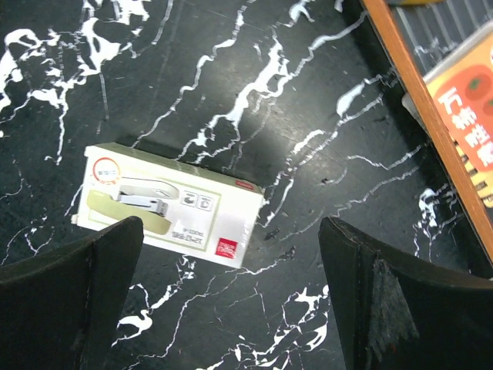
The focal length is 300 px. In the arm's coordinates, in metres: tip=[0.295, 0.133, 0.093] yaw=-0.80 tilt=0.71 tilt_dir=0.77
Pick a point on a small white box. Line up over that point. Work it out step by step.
Small white box: at (197, 212)
Going straight down, the gripper lands at: (231, 202)
Error right in the image: about -0.023 m
Error up in the image: about -0.006 m
Image right, in the arm's axes = (cos(yaw), sin(yaw)) = (cos(-0.80), sin(-0.80)) = (0.697, -0.717)
Image up, in the arm's axes = (-sin(yaw), cos(yaw)) = (0.717, 0.697)
Move = error right * image right + error up * image up = -0.023 * (0.697, -0.717) + (-0.006) * (0.717, 0.697) = (-0.020, 0.012) m
Goal = tip + move = (0.295, 0.133) + (-0.020, 0.012) = (0.275, 0.145) m
Length of the move = sqrt((-0.020)^2 + 0.012^2) = 0.023 m
Lined up to begin with (within 0.02 m)? 0.023 >= 0.02, so no
